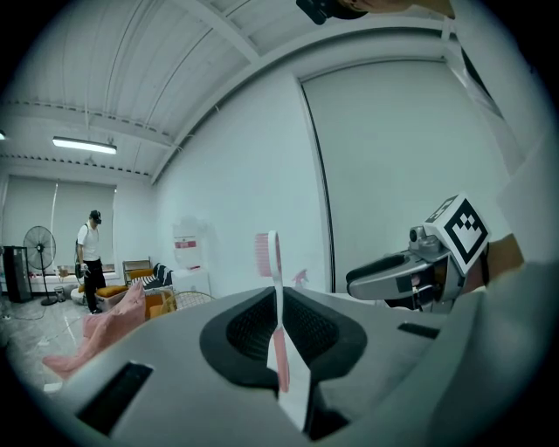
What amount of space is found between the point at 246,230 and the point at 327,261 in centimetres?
56.2

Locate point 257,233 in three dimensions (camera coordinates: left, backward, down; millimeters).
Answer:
(149, -857, 68)

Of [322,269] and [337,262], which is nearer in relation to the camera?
[322,269]

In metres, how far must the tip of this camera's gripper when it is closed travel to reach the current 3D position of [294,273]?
0.646

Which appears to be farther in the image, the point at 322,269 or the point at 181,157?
the point at 181,157

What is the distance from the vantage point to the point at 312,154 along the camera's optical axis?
687 millimetres

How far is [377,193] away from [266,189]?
0.672 metres

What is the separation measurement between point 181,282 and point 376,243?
4.874 ft

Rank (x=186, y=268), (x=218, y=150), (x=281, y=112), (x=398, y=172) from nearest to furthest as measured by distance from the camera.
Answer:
(x=398, y=172) → (x=281, y=112) → (x=186, y=268) → (x=218, y=150)

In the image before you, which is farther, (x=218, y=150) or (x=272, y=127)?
(x=218, y=150)

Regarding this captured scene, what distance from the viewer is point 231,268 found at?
980 mm

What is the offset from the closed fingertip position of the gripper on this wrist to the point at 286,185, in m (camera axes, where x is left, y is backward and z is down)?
(-0.029, -0.653, -0.277)

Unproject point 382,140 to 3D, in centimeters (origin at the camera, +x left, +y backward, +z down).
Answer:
(-63.9, -62.1, -52.1)

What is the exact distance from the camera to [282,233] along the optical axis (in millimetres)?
762

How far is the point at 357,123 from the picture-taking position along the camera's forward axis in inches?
27.33

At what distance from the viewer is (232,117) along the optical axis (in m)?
1.124

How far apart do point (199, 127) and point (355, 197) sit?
2.271m

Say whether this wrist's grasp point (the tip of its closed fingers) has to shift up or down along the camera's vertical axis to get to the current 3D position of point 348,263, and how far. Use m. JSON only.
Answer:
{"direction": "down", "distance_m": 0.181}

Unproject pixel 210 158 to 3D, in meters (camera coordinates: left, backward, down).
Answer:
(0.757, -1.254, -0.706)

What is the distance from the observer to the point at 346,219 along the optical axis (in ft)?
2.383

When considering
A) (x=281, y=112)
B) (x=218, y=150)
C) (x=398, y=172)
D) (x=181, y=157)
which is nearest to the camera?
(x=398, y=172)

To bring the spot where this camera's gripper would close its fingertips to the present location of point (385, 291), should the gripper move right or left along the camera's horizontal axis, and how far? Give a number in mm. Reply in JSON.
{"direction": "right", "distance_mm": 110}

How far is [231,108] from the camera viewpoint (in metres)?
1.160

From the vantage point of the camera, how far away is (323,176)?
2.629 feet

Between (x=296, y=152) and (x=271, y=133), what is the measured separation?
0.299 m

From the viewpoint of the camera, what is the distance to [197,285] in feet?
3.375

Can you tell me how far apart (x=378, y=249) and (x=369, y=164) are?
0.500 meters
